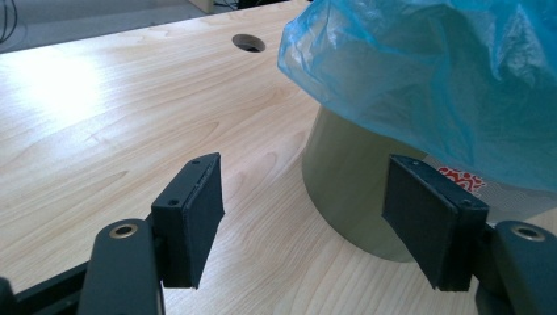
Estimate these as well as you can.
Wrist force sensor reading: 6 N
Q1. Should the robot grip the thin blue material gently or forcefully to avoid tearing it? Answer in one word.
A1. Gently

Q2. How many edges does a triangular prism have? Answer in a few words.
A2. nine edges

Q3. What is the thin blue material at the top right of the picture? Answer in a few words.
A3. a plastic bag or liner

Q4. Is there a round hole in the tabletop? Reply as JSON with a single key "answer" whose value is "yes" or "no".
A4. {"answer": "yes"}

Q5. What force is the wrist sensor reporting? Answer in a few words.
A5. 6 N

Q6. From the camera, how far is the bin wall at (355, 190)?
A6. roughly 8.2 inches

